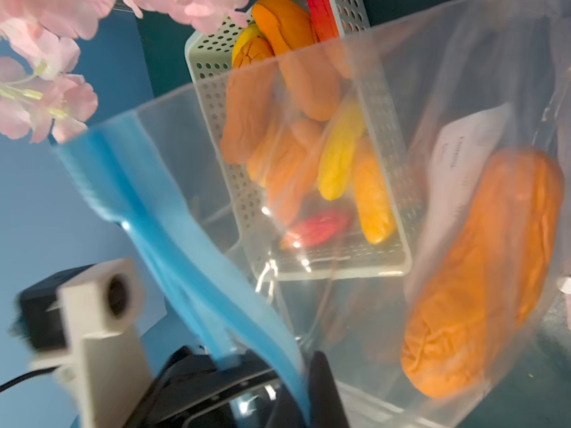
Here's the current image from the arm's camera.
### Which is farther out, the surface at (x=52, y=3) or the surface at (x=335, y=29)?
That's the surface at (x=335, y=29).

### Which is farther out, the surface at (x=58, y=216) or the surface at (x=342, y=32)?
That's the surface at (x=58, y=216).

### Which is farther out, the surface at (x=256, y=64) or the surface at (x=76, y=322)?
That's the surface at (x=256, y=64).

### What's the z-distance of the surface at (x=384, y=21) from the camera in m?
Approximately 0.333 meters.

